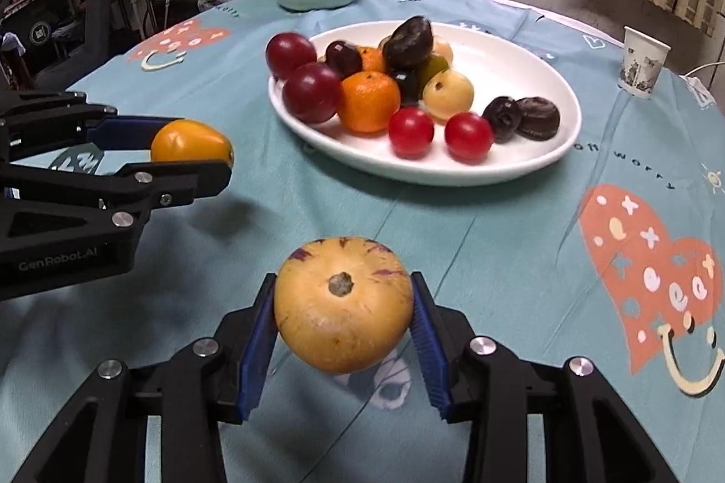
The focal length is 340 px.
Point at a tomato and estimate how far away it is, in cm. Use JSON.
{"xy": [410, 129], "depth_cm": 20.7}
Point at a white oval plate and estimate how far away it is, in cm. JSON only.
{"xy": [496, 64], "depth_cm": 30.4}
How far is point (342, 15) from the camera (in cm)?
43.6
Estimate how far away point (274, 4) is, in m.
0.495
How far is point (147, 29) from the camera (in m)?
1.631
